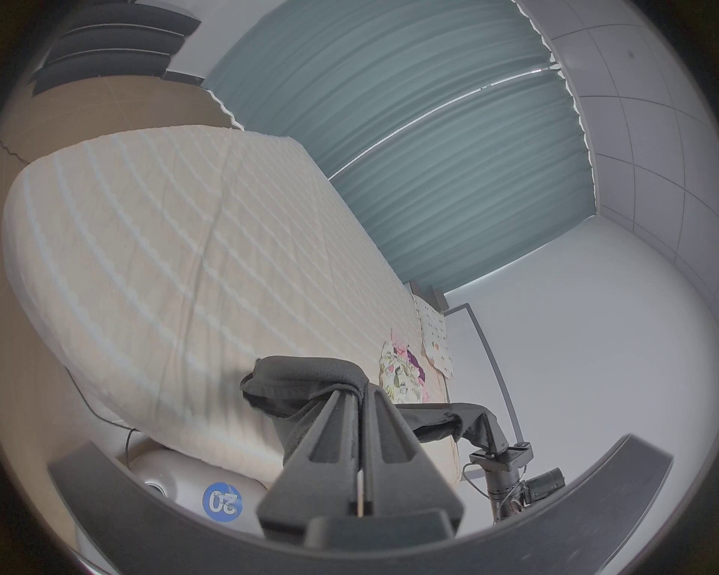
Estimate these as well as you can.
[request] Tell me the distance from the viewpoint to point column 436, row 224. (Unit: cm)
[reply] approximately 170 centimeters
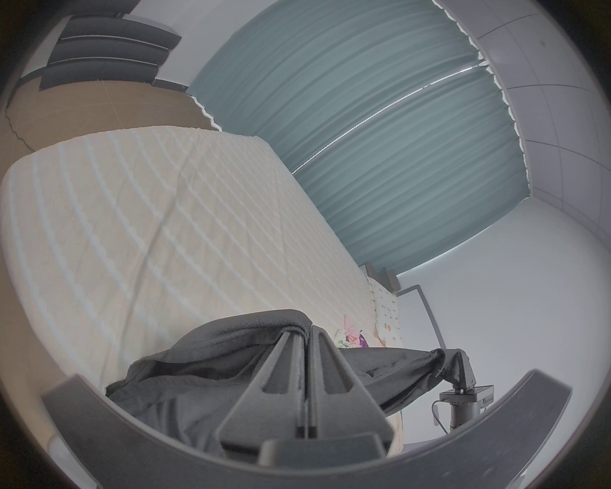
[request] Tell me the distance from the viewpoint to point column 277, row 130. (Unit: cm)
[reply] approximately 139 centimeters
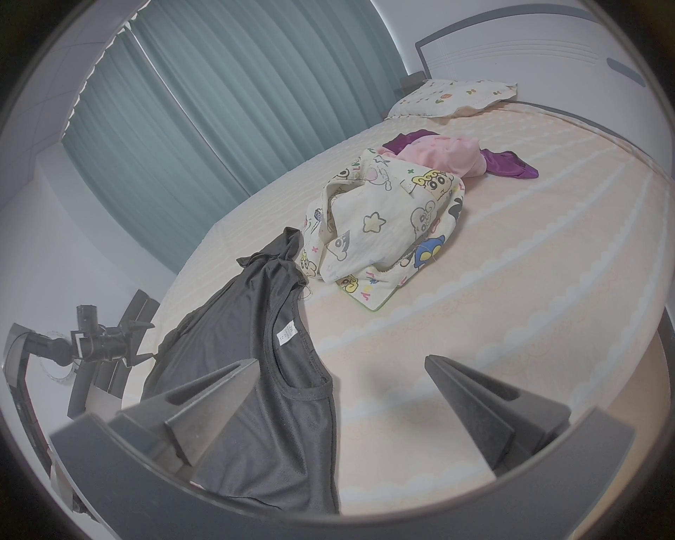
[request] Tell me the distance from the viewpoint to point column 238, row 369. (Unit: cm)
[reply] approximately 7 centimeters
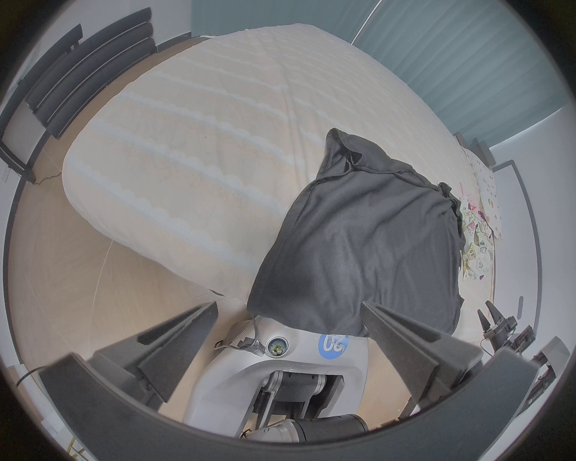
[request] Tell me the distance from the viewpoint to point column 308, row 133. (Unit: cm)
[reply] approximately 23 centimeters
